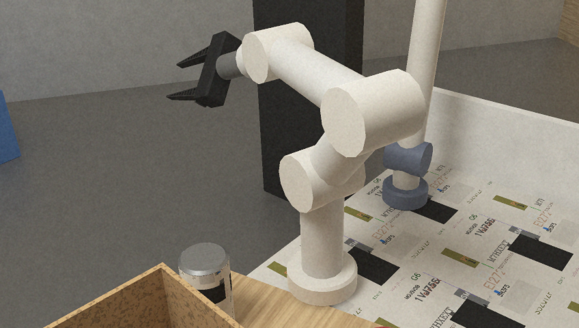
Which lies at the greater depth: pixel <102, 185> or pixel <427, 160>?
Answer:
pixel <102, 185>
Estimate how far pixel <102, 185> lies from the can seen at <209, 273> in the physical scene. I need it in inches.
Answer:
78.8 inches
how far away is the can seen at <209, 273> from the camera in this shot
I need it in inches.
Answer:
29.2 inches
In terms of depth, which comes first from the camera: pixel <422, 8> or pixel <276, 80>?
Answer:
pixel <422, 8>
